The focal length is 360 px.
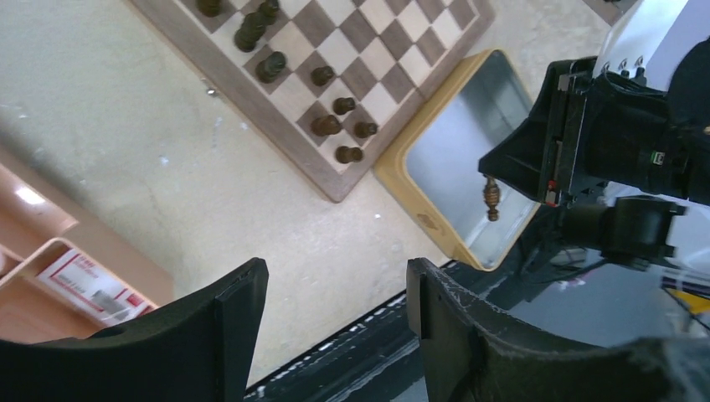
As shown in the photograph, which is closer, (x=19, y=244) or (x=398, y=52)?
(x=19, y=244)

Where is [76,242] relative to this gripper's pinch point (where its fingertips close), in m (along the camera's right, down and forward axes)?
(-0.156, -0.003, 0.057)

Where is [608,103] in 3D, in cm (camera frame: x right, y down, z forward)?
(15.3, -6.2, 22.0)

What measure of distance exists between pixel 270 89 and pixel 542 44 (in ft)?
1.278

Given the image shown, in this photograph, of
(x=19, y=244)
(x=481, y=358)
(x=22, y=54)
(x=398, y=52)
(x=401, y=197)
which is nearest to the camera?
(x=481, y=358)

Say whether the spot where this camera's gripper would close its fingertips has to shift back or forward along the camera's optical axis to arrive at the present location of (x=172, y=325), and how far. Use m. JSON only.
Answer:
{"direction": "back", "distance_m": 0.071}

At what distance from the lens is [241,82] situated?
0.290 metres

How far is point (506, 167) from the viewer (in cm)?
30.3

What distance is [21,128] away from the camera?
0.250 metres

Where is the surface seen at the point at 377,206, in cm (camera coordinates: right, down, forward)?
(1.8, 0.2, 39.1)

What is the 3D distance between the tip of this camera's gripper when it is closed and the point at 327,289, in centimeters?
23.7

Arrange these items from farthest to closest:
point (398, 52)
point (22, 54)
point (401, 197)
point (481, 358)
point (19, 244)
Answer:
point (401, 197), point (398, 52), point (22, 54), point (19, 244), point (481, 358)

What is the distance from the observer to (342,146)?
0.331 meters

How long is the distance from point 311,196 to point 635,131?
258 millimetres

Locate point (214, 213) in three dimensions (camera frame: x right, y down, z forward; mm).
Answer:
(-128, 8, 315)

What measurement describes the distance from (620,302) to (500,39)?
1.699 feet

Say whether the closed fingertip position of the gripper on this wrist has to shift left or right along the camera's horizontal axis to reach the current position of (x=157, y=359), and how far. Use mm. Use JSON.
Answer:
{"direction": "left", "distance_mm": 30}

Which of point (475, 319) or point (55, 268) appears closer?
point (475, 319)

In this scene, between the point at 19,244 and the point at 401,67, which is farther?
the point at 401,67

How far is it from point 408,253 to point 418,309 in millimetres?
287

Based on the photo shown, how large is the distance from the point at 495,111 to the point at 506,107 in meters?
0.013

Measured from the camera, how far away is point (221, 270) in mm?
323

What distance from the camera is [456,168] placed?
434 mm

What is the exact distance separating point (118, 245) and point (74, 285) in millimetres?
44

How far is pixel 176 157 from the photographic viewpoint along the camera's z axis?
11.66 inches

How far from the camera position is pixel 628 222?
42.3cm

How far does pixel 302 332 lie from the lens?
1.207 feet
